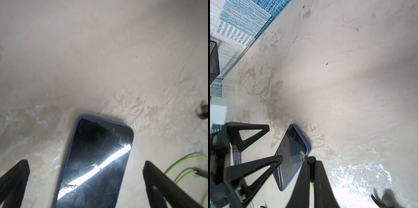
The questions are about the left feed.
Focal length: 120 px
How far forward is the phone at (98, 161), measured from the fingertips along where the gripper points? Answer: About 2.7 centimetres
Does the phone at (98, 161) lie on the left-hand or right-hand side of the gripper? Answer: Right
